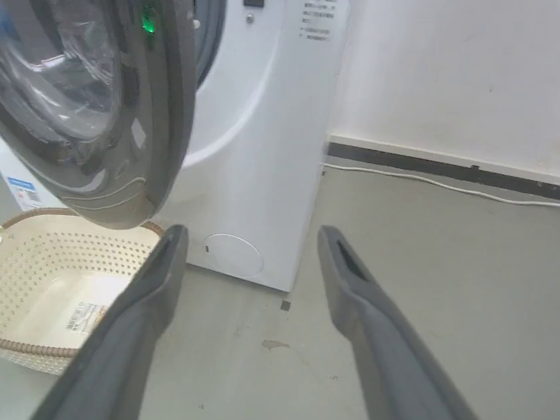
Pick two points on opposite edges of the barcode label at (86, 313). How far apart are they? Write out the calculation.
Physical span ≈ 5.2 cm
Edges: (77, 331), (92, 303)
Apparent span = sqrt((92 - 77)^2 + (331 - 303)^2) = 32 px
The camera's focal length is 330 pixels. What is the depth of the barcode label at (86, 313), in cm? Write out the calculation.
Depth = focal length * physical span / apparent span = 330 * 5.2 / 32 = 53.6 cm
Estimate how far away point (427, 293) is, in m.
0.629
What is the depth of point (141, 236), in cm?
56.2
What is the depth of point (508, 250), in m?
0.709
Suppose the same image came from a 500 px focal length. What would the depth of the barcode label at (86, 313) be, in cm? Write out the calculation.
Depth = focal length * physical span / apparent span = 500 * 5.2 / 32 = 81.2 cm
